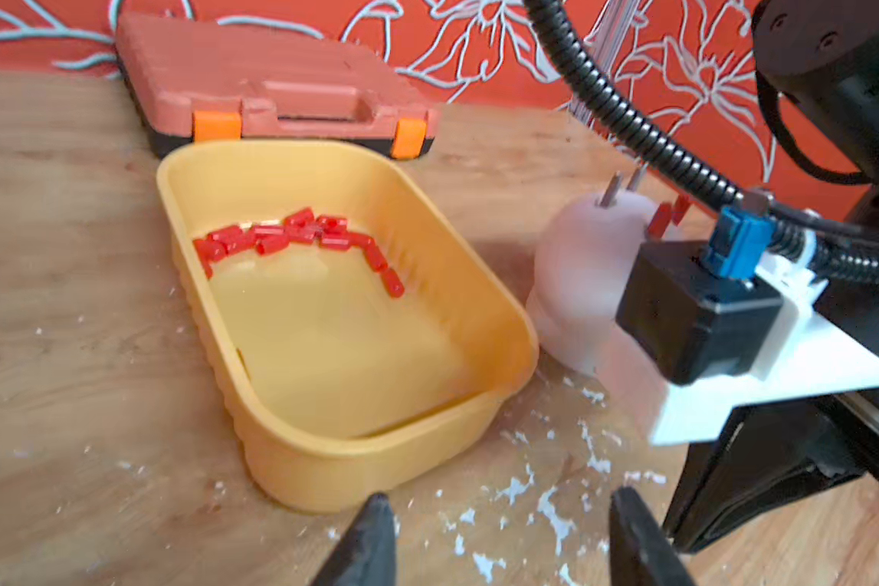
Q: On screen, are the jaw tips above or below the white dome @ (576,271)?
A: below
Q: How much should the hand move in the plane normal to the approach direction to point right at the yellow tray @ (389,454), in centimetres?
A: 4.7 left; 10.0 down
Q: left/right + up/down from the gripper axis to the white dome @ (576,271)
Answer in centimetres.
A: 5.6 right; 10.3 down
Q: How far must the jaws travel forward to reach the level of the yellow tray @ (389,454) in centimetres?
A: 9.8
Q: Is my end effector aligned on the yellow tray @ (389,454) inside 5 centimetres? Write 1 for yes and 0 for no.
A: 0
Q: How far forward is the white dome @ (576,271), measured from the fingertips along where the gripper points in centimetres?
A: 24.5
